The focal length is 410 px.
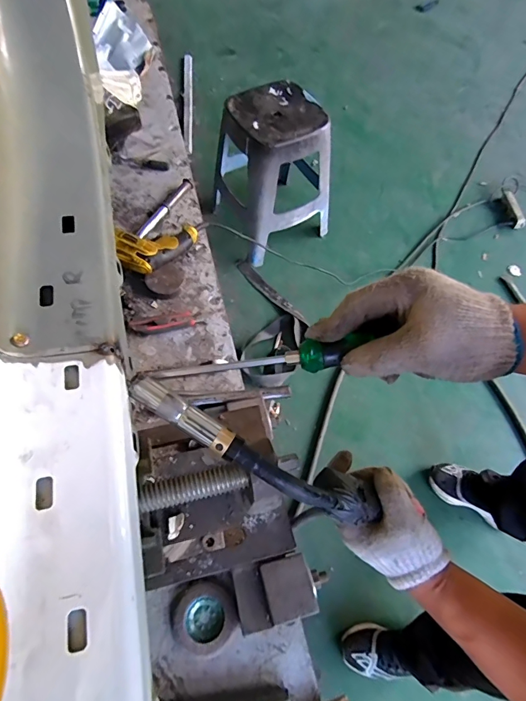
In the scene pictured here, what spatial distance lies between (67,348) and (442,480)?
1.18 meters

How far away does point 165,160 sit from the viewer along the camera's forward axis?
1.07 metres

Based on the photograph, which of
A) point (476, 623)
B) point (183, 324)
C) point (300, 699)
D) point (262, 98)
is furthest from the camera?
point (262, 98)

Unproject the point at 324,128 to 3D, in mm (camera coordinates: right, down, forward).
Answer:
(190, -685, 1261)

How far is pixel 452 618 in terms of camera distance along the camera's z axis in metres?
0.38

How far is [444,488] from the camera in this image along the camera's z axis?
1189mm

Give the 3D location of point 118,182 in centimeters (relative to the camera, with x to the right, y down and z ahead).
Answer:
(-36.2, -42.3, 102.8)

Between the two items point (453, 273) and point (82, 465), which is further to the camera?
point (453, 273)

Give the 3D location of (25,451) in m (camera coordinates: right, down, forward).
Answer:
(-0.155, 0.066, 0.266)

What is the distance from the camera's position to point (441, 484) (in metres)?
1.19

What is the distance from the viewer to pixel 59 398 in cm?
28.6

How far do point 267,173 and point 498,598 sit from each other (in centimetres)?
123.5

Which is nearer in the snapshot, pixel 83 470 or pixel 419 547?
pixel 83 470

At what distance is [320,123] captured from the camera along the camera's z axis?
127.4 cm

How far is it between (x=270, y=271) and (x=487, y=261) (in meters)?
0.88

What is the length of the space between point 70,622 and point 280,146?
1.28 m

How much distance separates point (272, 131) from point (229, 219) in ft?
1.14

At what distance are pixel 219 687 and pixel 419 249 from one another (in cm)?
159.3

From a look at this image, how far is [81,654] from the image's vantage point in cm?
22.3

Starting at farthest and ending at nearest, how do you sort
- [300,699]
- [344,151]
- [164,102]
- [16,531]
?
[344,151], [164,102], [300,699], [16,531]

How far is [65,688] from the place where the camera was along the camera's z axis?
0.22m

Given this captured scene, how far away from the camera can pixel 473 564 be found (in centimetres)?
115.3

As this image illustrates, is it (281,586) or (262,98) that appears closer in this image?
(281,586)
